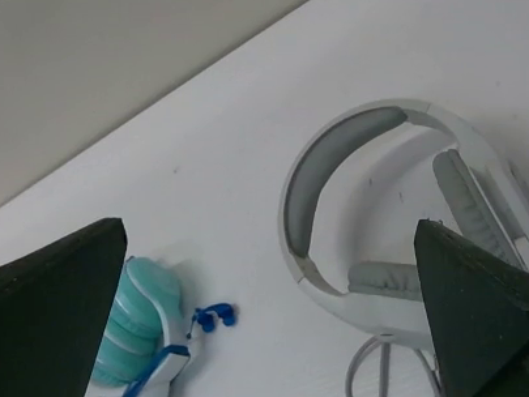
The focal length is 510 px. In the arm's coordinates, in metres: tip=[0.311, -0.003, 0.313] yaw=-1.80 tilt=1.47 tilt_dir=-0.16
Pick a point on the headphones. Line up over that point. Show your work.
Headphones: at (380, 209)
Spot straight below the gripper: (512, 389)
Error right in the image ≈ -0.081 m
Error up in the image ≈ 0.162 m
Image right, in the arm's axes = (cos(yaw), sin(yaw)) = (cos(-1.80), sin(-1.80)) = (-0.227, -0.974)
Image up, in the arm's axes = (-sin(yaw), cos(yaw)) = (0.974, -0.227)
Move = error right × image right + error up × image up = -0.081 × (-0.227, -0.974) + 0.162 × (0.974, -0.227) = (0.176, 0.042) m
New position = tip + move = (0.311, -0.003) + (0.176, 0.042) = (0.487, 0.039) m
Distance to move = √(0.176² + 0.042²) = 0.181 m
Lined up before the move (within 0.02 m)? 0.181 ≥ 0.02, so no
